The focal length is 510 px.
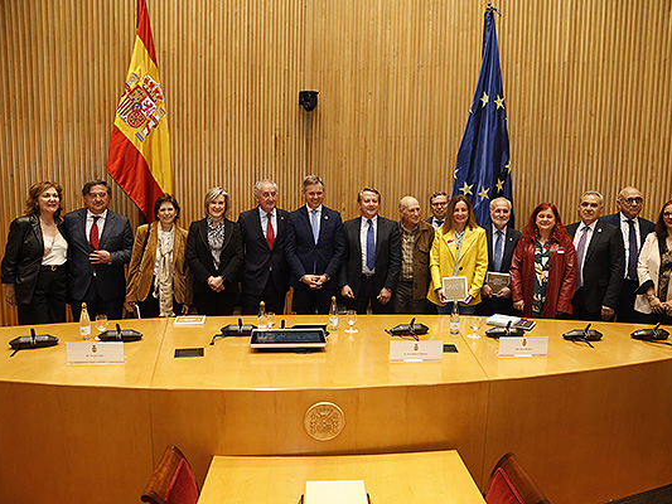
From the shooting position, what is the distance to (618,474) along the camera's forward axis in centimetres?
248

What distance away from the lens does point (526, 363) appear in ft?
7.99

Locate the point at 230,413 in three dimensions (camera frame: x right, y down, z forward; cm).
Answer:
(-42, 65, 204)

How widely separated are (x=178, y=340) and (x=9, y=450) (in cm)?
86

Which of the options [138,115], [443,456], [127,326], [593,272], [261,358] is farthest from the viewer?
[138,115]

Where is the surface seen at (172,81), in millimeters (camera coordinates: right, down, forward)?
(-1586, -1657, 4963)

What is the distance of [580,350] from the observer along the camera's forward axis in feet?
8.69

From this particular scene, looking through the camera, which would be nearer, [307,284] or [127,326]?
[127,326]

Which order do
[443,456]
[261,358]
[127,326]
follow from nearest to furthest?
[443,456]
[261,358]
[127,326]

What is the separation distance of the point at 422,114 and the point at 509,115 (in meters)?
0.86

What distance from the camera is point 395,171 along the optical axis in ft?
17.0

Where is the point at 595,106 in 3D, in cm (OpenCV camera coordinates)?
(255, -143, 489)

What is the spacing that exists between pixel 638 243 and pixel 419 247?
71.1 inches

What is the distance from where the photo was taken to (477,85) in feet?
15.6

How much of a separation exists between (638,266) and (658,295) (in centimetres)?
26

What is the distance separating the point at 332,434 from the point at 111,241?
2764mm

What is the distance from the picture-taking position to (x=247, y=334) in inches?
111

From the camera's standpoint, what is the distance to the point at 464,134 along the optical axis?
4.75 meters

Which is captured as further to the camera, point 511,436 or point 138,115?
point 138,115

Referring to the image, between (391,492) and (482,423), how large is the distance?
0.62 metres

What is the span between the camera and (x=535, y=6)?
488 centimetres

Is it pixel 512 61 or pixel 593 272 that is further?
pixel 512 61

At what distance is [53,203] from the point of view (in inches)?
150
